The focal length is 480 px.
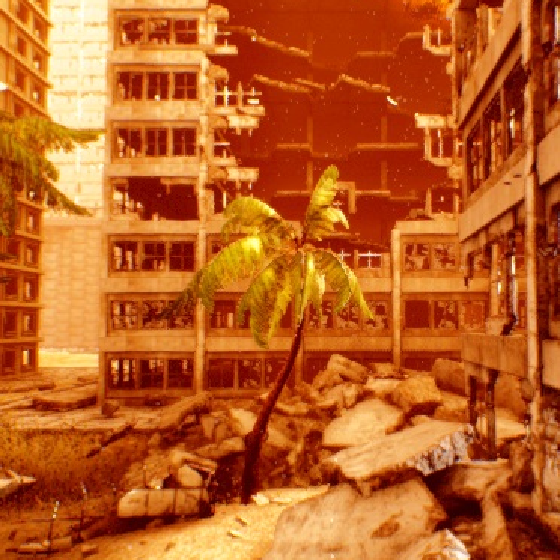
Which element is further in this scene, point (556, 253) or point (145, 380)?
point (145, 380)

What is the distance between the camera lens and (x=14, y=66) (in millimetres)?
45549

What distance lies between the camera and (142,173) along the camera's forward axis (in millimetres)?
26555

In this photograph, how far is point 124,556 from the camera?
935 cm

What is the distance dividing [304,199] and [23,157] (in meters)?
19.6

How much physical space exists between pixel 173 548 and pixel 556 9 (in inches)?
443

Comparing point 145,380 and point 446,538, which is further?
point 145,380

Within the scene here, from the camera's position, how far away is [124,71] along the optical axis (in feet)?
89.7

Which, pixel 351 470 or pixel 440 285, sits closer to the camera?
pixel 351 470

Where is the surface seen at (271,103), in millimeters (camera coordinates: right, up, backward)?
(-263, 11122, -31314)

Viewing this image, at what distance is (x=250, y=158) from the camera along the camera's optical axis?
32.7 metres

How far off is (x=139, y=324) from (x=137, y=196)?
27.3 ft

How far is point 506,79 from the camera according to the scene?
29.1ft

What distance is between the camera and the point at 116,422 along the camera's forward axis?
21.2 meters

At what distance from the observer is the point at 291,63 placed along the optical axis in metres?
31.3

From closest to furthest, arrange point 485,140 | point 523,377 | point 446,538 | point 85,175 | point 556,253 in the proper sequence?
point 446,538 < point 556,253 < point 523,377 < point 485,140 < point 85,175

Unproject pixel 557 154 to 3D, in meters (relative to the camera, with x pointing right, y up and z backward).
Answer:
(3.89, 1.75, -6.28)

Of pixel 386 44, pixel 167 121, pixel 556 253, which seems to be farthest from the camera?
pixel 386 44

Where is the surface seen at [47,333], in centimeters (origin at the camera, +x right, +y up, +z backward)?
(-3248, -790, -7452)

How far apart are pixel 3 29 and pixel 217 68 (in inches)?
1113

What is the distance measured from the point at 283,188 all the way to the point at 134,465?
88.7ft

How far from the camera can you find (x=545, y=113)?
6932 mm

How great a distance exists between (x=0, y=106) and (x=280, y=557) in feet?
153
